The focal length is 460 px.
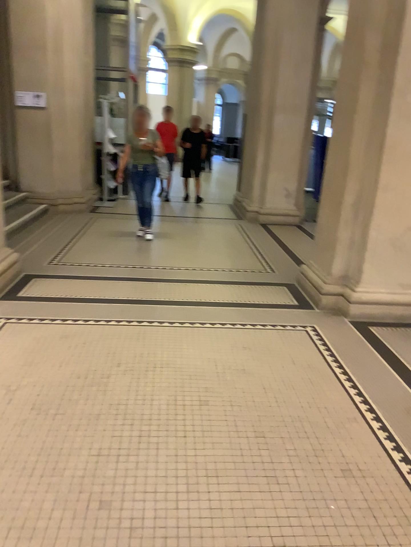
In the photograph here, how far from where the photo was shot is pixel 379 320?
3.78 metres

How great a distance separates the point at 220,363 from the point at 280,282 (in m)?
1.80

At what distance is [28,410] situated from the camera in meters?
2.33

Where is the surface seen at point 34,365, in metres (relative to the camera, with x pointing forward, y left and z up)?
(2.76, 1.03, -0.59)

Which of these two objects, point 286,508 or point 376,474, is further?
point 376,474

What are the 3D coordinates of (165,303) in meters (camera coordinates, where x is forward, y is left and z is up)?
(3.88, 0.34, -0.31)

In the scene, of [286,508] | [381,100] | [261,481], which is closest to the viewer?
[286,508]

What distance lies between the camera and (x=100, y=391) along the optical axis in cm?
254

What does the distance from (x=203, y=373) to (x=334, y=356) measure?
94 centimetres

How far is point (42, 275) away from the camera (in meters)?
4.30

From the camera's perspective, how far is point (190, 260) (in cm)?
489

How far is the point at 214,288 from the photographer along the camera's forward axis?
14.0ft

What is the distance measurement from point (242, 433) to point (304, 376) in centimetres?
76

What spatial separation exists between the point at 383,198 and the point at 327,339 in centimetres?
127

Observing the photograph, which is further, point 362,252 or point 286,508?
point 362,252

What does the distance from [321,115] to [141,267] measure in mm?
2231

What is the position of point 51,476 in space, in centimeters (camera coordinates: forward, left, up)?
(190, 64, -88)

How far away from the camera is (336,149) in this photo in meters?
3.82

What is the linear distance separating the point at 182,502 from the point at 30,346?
5.36ft

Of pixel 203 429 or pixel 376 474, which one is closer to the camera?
pixel 376 474

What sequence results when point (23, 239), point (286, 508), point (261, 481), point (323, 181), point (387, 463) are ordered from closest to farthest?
1. point (286, 508)
2. point (261, 481)
3. point (387, 463)
4. point (323, 181)
5. point (23, 239)

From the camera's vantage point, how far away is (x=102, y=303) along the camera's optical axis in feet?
12.4

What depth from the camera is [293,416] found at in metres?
2.42
